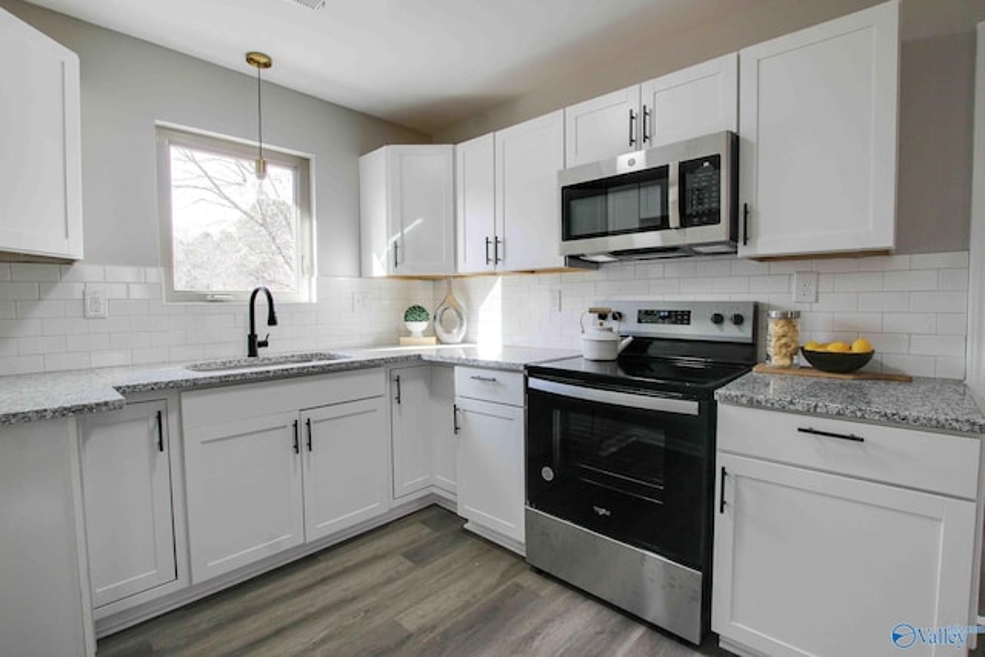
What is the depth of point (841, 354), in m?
1.637
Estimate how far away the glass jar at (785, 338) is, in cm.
179.3
